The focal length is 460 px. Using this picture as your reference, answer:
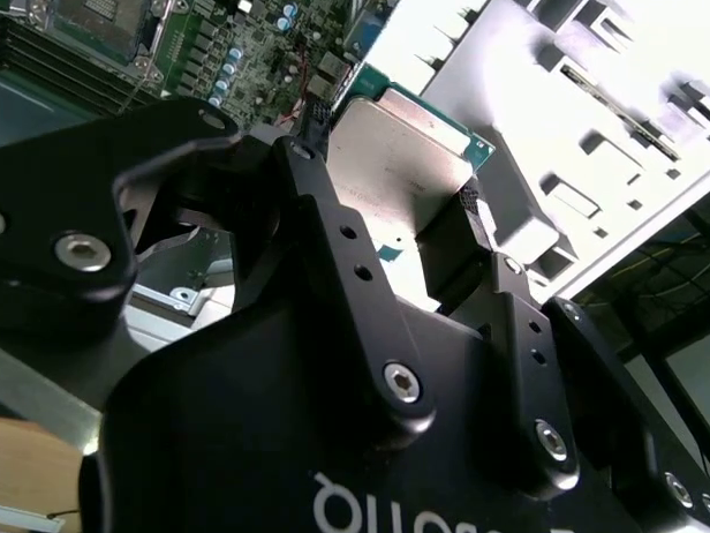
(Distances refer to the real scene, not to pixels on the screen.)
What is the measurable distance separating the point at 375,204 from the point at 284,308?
8.4 centimetres

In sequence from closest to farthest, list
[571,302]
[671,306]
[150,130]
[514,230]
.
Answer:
[150,130], [571,302], [514,230], [671,306]

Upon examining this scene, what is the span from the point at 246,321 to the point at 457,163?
0.10 m

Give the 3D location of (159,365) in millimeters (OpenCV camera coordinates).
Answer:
(-27, 13, 62)

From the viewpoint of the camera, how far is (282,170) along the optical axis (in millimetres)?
105

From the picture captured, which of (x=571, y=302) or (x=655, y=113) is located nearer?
(x=571, y=302)

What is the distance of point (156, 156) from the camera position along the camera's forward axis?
87 millimetres

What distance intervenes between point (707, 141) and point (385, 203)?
15.34 inches

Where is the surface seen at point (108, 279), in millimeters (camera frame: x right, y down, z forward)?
(-34, 2, 62)

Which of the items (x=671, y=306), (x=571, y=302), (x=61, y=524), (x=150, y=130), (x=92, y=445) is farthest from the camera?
(x=671, y=306)

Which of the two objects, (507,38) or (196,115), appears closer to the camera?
(196,115)

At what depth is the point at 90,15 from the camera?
0.31 meters

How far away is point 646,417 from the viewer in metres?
0.10

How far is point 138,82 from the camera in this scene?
0.34m

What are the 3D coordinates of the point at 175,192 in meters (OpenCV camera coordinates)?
(-0.042, -0.017, 0.106)

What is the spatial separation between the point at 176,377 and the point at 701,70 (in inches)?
17.49

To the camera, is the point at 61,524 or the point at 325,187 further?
the point at 61,524

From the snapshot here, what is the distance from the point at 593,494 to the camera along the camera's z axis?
8.4cm

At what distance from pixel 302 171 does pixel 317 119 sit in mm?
39

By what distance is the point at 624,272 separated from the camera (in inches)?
61.77

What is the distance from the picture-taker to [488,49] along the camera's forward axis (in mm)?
336

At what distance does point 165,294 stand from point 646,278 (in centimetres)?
172.4

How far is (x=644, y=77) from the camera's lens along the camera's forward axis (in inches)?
13.90
